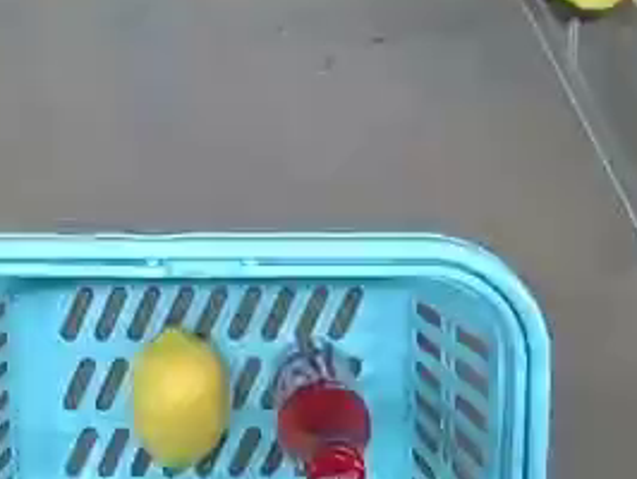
Width-wise, the plain round yellow fruit at (180,401) comes in at 5.8 cm.
Physically, the plain round yellow fruit at (180,401) is about 8.4 cm in length.
